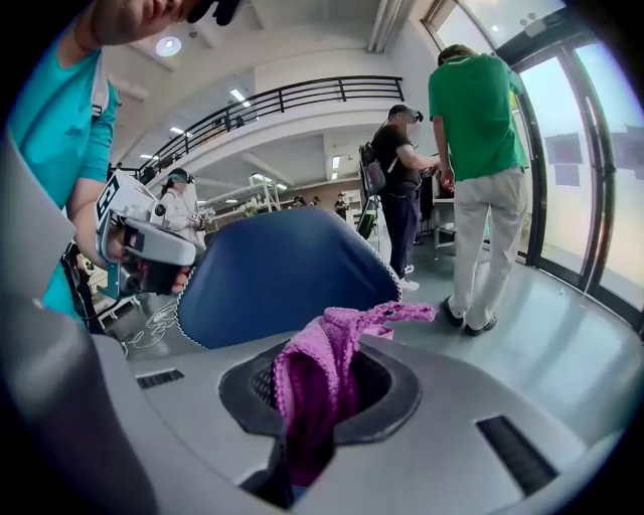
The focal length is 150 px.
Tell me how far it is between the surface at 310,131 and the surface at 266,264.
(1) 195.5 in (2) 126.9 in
2

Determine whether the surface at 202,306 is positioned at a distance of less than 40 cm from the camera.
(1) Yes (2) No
1

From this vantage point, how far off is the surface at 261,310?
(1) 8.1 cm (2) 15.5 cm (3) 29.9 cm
3

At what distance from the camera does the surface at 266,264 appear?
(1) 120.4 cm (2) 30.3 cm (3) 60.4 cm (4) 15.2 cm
2

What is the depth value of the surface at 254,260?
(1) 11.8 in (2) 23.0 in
1

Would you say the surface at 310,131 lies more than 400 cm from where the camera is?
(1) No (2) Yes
1

